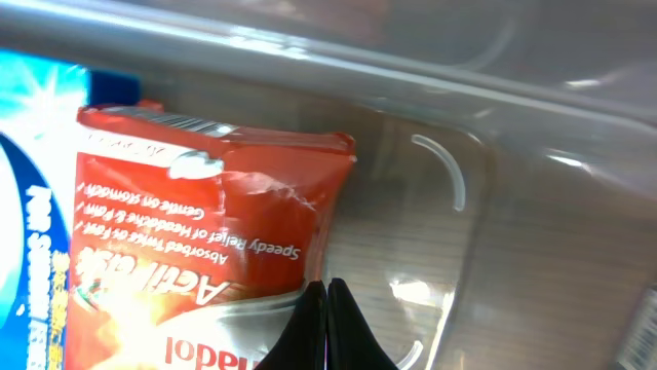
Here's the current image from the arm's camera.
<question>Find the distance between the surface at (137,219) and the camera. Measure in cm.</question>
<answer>Approximately 8.6 centimetres</answer>
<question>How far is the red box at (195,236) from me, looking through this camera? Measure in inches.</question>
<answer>Approximately 3.3 inches</answer>
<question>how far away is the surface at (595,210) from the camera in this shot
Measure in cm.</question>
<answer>Approximately 11.9 centimetres</answer>
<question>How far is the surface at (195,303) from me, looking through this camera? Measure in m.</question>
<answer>Approximately 0.087 metres</answer>
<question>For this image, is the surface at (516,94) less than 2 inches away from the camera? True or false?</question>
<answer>False</answer>
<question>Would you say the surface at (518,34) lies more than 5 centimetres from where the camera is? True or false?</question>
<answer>True</answer>
